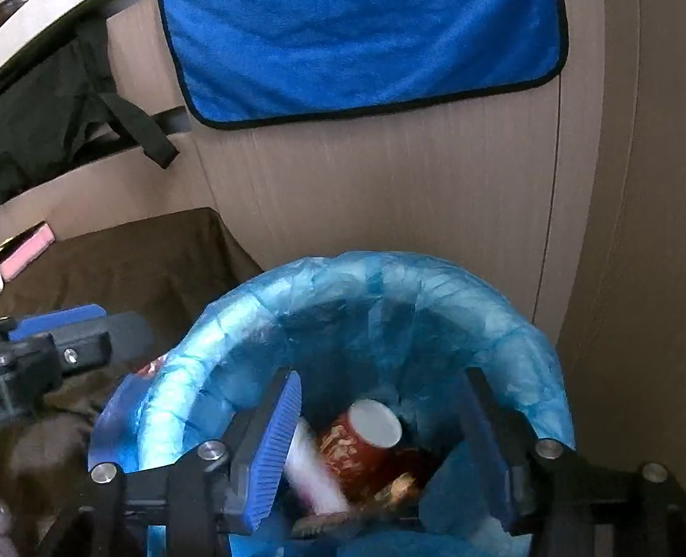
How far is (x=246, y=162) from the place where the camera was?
0.366m

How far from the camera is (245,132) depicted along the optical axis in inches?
13.62

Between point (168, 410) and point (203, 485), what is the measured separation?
0.157 meters

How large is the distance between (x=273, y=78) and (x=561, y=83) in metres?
0.261

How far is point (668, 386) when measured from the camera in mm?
206

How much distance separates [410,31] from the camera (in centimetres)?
26.0

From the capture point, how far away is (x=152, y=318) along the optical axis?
0.926ft

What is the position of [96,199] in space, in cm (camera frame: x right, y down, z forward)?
(-32.7, -10.2, 41.5)

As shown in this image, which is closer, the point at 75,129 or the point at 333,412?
the point at 333,412

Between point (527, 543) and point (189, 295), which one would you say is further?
point (189, 295)

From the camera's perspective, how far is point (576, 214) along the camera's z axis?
1.162ft

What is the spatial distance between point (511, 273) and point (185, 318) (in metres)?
0.353

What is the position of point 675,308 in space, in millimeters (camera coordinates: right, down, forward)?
(246, 23, 201)

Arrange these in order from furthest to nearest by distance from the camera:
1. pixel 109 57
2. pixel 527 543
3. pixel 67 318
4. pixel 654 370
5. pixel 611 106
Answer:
pixel 109 57 → pixel 611 106 → pixel 654 370 → pixel 67 318 → pixel 527 543

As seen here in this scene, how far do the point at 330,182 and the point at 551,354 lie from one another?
27.0cm

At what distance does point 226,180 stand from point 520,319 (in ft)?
1.043

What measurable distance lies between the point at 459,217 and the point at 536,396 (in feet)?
0.836

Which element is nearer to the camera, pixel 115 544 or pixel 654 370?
pixel 115 544

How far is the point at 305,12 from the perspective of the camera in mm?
259

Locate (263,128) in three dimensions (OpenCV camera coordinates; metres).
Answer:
(-0.079, -0.144, 0.341)

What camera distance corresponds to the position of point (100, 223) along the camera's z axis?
43.9cm

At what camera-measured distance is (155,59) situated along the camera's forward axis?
0.992 feet

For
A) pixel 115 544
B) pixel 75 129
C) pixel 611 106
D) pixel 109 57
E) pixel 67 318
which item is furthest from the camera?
pixel 75 129
